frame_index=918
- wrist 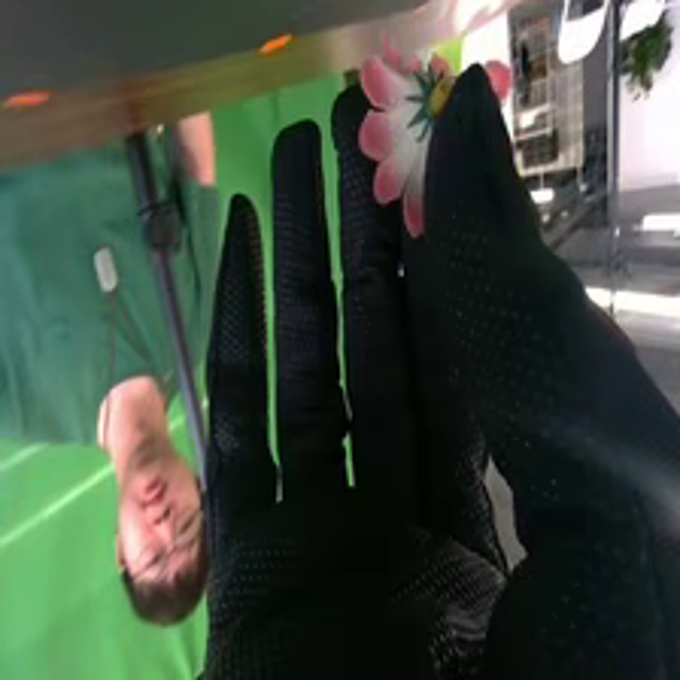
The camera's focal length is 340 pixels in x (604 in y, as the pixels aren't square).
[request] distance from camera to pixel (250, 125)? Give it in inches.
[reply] 47.1 in
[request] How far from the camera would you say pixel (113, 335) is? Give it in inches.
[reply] 25.5 in
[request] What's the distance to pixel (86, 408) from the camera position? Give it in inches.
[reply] 25.3 in
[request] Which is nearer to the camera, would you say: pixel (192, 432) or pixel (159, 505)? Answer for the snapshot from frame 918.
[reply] Pixel (192, 432)
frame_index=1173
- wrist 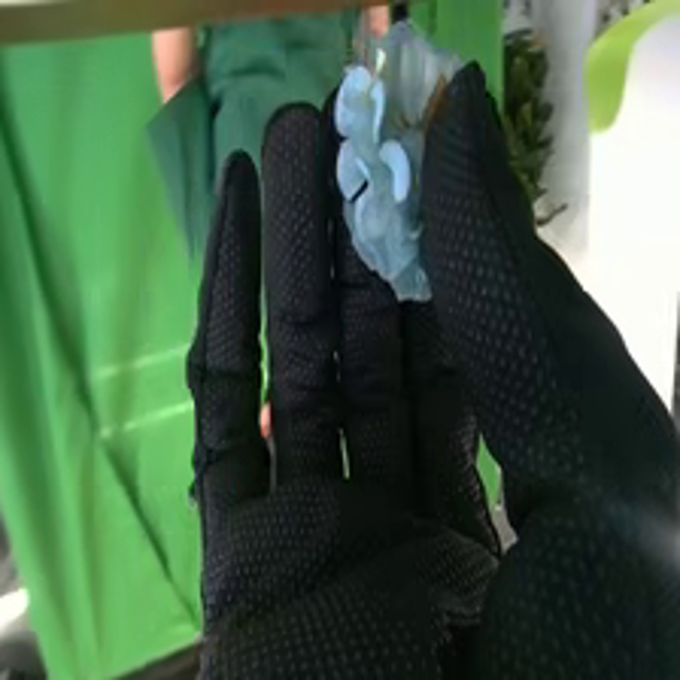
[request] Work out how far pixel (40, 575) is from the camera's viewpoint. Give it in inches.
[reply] 45.3 in
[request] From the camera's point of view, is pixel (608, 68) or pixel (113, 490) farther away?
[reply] Pixel (608, 68)
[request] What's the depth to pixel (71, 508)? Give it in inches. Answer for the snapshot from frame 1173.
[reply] 44.7 in
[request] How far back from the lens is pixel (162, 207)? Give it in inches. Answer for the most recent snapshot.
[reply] 44.0 in
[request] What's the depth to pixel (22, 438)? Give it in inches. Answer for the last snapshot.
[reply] 42.6 in
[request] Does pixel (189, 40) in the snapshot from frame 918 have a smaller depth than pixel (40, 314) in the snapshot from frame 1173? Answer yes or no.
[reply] Yes
